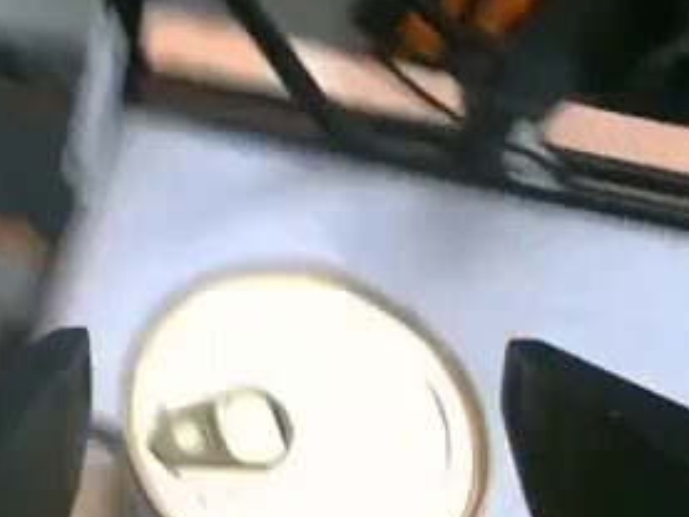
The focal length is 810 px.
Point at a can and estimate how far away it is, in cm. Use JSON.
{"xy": [307, 436], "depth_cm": 17.8}
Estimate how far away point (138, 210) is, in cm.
70.8
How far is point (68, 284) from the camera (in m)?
0.640
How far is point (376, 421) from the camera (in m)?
0.185
